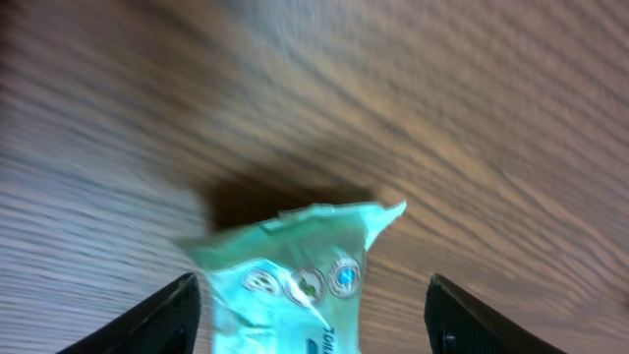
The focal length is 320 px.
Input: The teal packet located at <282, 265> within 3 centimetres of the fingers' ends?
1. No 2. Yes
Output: 2. Yes
